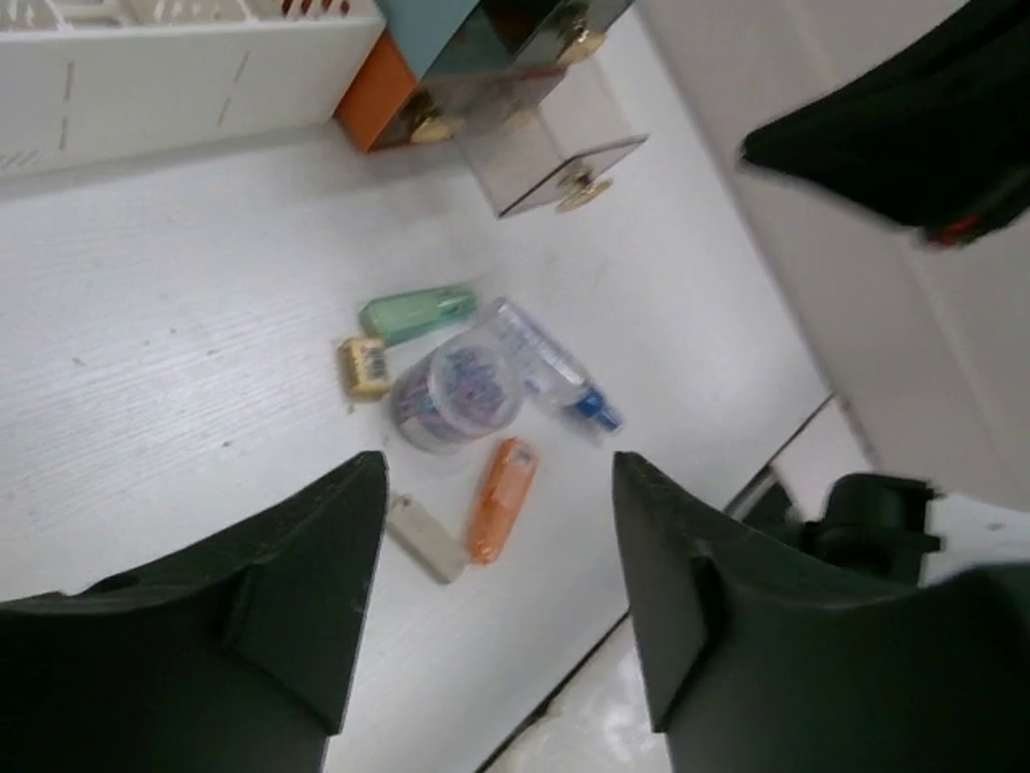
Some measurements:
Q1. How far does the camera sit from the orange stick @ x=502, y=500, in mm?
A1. 391 mm.

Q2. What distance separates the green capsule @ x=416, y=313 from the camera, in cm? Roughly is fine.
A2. 39 cm.

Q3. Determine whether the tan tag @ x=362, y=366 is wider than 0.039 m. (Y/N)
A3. N

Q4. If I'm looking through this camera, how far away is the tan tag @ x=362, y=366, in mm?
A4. I'd estimate 357 mm.

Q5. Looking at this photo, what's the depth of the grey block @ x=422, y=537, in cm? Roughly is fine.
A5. About 35 cm from the camera.

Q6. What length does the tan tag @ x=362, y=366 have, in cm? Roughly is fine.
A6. I'd guess 4 cm.

